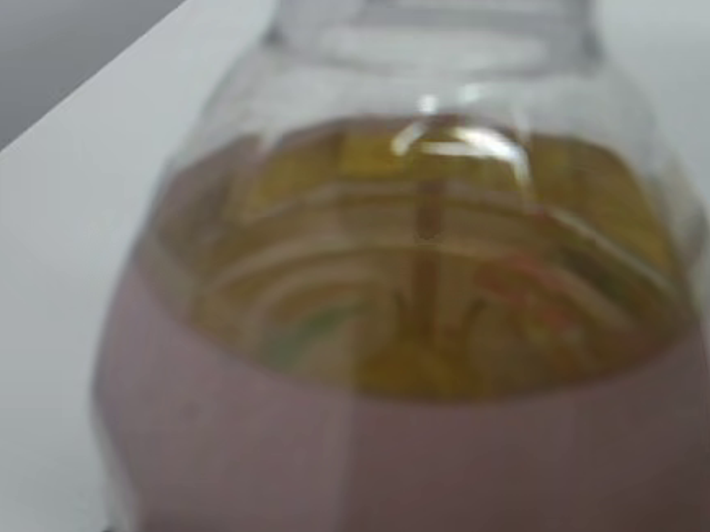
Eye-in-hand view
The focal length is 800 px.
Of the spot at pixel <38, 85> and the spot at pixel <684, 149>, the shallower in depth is the spot at pixel <684, 149>.
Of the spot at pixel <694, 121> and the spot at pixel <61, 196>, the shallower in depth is the spot at pixel <694, 121>.
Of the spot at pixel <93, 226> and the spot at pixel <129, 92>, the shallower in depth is the spot at pixel <93, 226>.
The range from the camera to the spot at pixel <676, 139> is 0.36 metres.
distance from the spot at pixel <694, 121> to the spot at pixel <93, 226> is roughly 0.29 metres
